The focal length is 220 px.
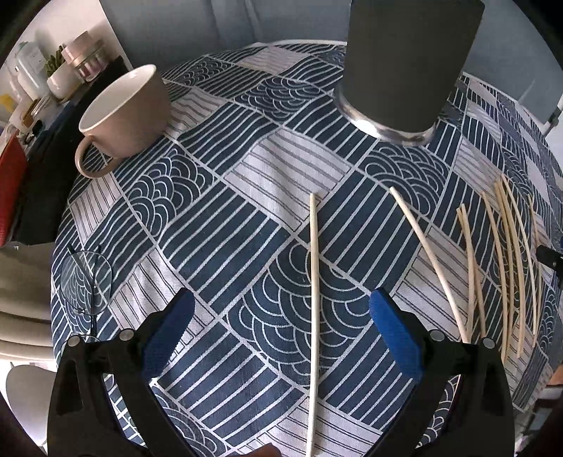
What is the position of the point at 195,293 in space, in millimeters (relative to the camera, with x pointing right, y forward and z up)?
(-56, 132, -43)

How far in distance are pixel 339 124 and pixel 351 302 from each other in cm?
15.0

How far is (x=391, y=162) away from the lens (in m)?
0.159

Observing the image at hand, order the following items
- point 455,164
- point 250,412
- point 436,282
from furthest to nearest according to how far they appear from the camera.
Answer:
point 455,164
point 436,282
point 250,412

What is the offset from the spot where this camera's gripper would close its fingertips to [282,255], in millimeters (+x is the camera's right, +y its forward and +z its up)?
(2, 7, 18)

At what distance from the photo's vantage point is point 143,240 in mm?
148

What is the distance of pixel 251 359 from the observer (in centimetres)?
11.5

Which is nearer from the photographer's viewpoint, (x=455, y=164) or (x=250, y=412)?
(x=250, y=412)

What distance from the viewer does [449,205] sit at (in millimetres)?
141

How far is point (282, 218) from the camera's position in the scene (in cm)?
14.6

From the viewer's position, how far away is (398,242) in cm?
13.5

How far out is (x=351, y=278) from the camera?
5.06 inches

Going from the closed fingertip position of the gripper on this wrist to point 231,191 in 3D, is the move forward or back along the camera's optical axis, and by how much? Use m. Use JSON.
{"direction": "forward", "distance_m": 0.027}

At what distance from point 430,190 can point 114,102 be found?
327 mm

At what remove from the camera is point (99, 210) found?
165 mm

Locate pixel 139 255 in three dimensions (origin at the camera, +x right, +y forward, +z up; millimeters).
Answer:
(-111, 144, -20)

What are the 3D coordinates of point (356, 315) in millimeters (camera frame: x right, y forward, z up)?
(47, 120, -53)

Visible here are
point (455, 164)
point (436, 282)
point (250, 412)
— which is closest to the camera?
point (250, 412)

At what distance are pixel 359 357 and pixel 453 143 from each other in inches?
8.98

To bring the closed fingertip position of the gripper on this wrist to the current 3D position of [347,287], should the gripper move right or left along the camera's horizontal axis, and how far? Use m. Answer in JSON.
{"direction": "right", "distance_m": 0.042}

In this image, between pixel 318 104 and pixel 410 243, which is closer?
pixel 410 243

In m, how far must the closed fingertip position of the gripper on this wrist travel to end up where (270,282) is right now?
0.007

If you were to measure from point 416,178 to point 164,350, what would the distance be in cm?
20.4

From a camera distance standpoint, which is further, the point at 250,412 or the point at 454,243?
the point at 454,243

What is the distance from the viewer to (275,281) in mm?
132

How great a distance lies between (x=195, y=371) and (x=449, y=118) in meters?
0.361
